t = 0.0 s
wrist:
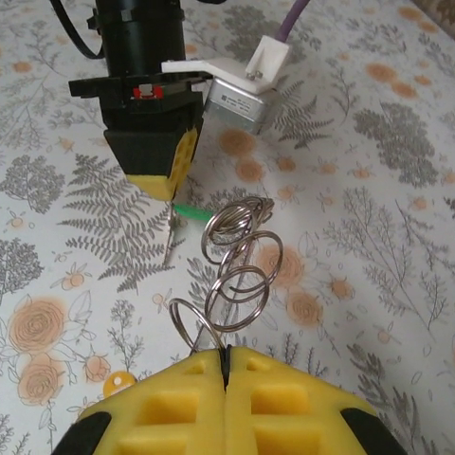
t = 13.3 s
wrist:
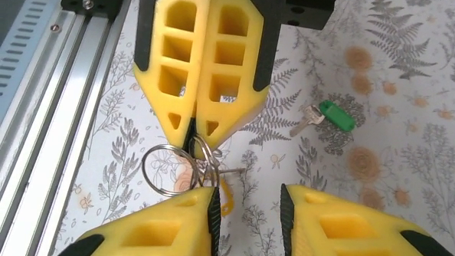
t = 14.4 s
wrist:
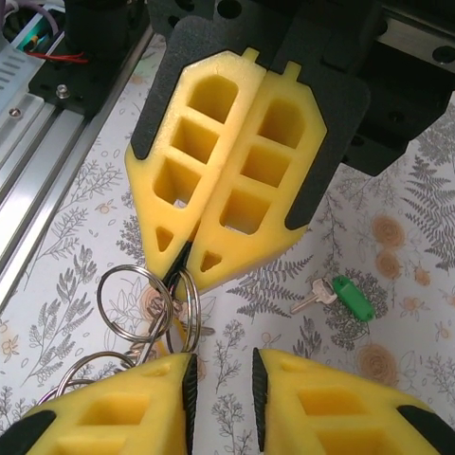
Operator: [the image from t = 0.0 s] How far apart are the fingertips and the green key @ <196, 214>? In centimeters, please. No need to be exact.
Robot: Distance is 23 cm.
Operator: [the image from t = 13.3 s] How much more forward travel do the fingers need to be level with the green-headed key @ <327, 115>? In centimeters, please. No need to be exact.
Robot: It's 24 cm.
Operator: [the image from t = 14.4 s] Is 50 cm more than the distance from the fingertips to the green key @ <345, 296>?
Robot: Yes.
